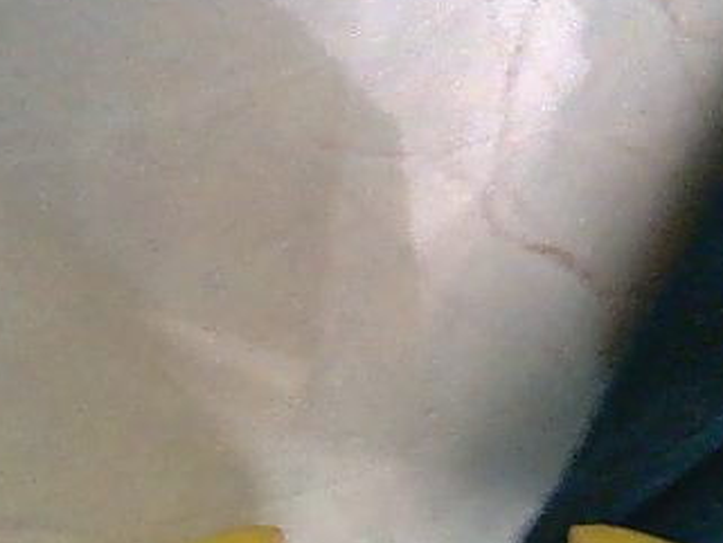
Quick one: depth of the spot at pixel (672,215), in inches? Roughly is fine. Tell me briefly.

4 inches, roughly.

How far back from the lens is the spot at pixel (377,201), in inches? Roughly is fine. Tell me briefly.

I'd say 3 inches.

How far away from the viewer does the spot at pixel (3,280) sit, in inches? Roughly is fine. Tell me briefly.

I'd say 3 inches.

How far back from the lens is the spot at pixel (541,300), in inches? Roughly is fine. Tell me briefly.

About 4 inches.

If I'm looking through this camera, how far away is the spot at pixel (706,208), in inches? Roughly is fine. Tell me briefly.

4 inches from the camera.

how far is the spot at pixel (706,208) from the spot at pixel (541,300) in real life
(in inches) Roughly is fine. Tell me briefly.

Around 1 inch, point to point.

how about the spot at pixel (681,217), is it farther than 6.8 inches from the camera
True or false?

False

